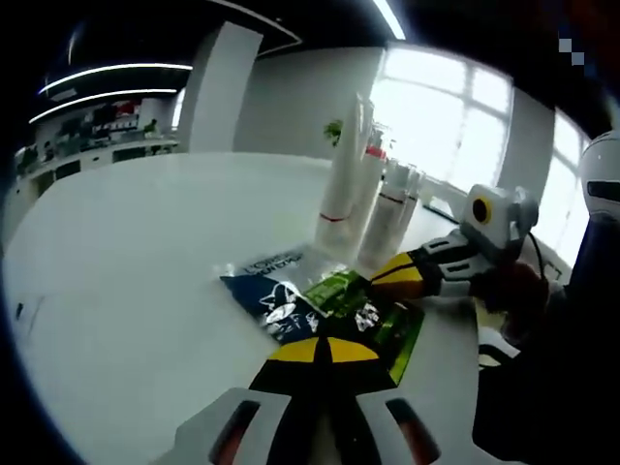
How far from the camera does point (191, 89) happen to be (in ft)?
5.934

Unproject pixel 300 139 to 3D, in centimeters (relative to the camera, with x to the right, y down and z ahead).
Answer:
(-27.0, -150.9, 267.0)

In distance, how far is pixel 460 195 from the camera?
1835 millimetres

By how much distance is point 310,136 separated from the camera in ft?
8.462

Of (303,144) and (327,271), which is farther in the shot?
(303,144)

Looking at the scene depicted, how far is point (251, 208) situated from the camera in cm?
30.1

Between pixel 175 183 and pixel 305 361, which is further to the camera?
pixel 175 183

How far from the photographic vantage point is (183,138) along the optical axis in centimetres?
208.7

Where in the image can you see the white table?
(136, 281)

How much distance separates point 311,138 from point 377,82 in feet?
3.932

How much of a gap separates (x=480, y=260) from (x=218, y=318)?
0.236m

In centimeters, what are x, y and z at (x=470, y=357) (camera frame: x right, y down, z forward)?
(13.6, 10.2, 12.7)

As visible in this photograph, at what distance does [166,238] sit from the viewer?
177mm

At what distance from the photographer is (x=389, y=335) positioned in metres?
0.139

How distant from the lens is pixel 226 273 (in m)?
0.161

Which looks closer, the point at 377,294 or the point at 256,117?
the point at 377,294

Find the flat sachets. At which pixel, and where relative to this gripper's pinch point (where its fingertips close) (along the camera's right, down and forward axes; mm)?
(325, 305), offset (7, -4, 28)

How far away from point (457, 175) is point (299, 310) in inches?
94.79

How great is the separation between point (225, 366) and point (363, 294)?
0.414ft
